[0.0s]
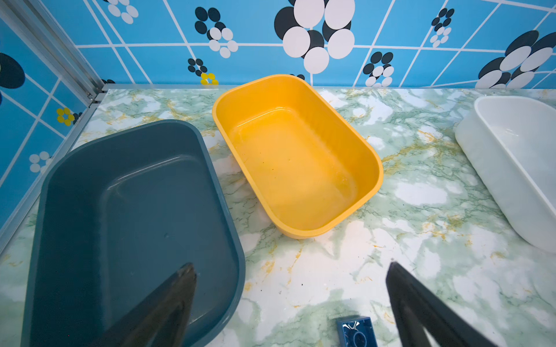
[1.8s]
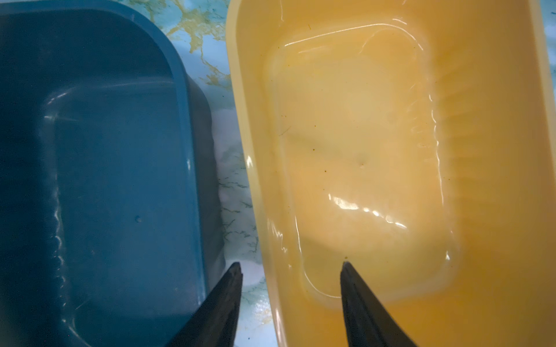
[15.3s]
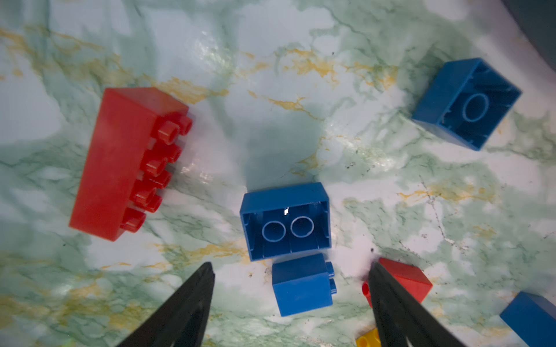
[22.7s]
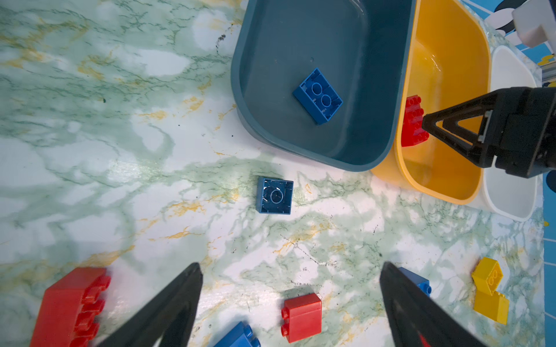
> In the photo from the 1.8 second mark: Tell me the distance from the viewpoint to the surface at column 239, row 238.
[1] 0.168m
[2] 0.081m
[1]
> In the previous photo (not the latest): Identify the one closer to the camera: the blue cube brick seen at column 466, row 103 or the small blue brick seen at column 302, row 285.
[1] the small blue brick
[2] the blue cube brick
[2]
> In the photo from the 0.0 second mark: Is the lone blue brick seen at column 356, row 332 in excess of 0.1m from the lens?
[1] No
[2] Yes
[2]
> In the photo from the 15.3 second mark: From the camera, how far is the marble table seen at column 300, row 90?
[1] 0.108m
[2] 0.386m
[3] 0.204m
[1]
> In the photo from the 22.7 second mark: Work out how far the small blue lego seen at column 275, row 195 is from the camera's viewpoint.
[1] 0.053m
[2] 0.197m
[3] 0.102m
[2]
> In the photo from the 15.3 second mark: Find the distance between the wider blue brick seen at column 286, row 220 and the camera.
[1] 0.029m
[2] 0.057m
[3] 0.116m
[3]
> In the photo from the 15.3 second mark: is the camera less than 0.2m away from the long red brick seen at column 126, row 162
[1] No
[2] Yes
[2]
